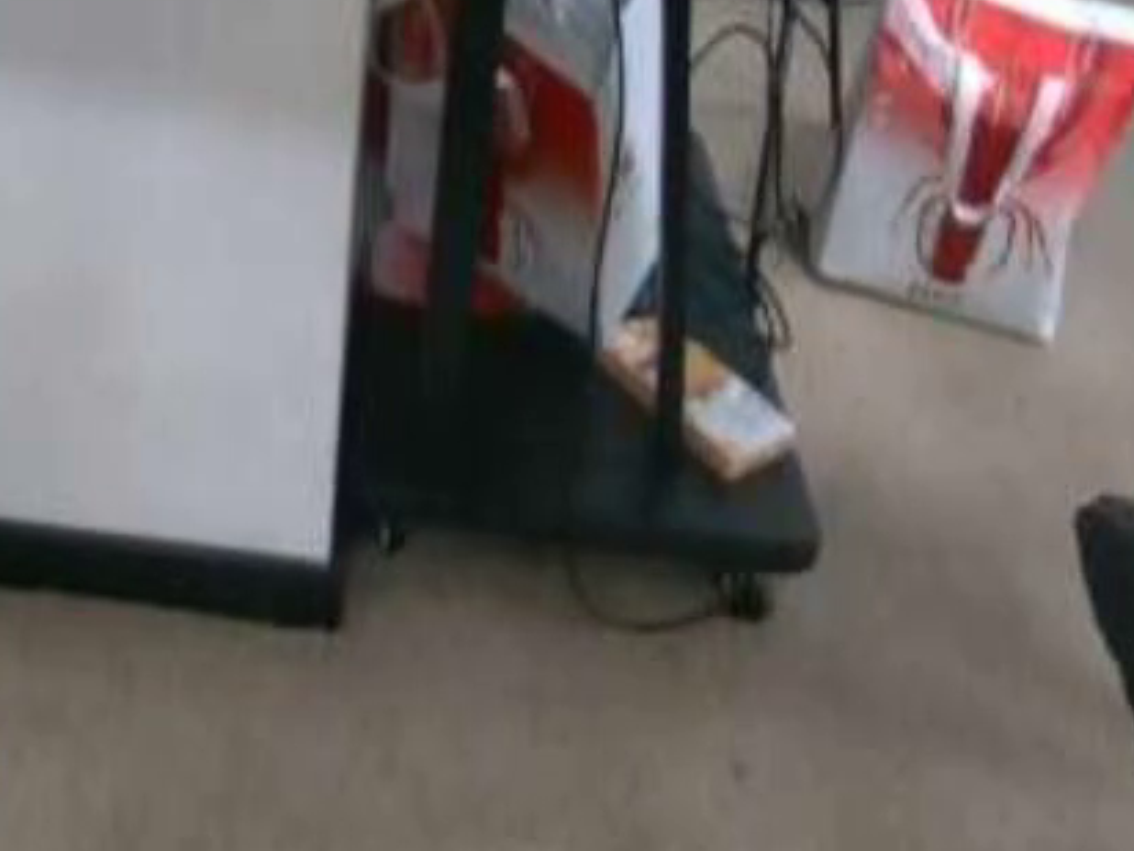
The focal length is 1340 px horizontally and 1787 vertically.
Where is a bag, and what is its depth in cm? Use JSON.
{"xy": [1006, 81], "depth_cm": 145.4}
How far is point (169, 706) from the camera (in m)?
1.012
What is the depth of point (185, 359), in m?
0.992
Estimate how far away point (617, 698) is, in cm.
108.5
